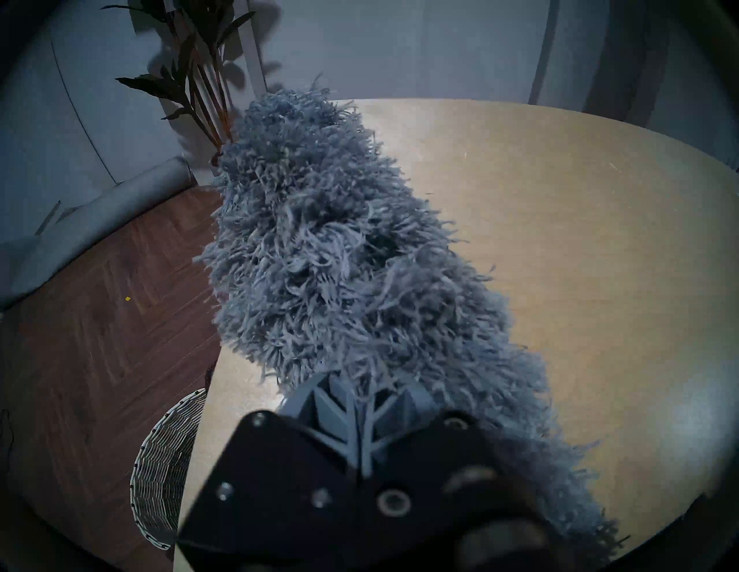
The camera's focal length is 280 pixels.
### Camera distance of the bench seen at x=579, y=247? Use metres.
about 0.166 m

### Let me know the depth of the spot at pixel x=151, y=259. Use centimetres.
about 122.4 cm

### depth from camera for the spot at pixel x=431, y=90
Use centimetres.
about 119.9 cm

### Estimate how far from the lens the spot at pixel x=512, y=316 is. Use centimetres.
about 14.0 cm

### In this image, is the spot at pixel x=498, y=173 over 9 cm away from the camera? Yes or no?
yes

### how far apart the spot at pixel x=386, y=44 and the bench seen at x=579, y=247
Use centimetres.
about 149.0 cm

